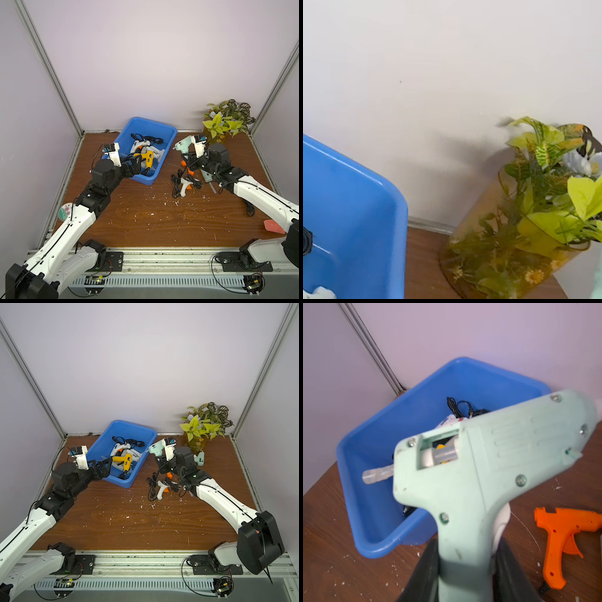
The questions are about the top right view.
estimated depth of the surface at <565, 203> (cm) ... 55.1
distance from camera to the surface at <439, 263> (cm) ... 64.3
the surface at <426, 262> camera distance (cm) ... 61.9
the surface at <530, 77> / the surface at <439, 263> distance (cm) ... 29.2
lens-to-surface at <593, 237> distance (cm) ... 53.4
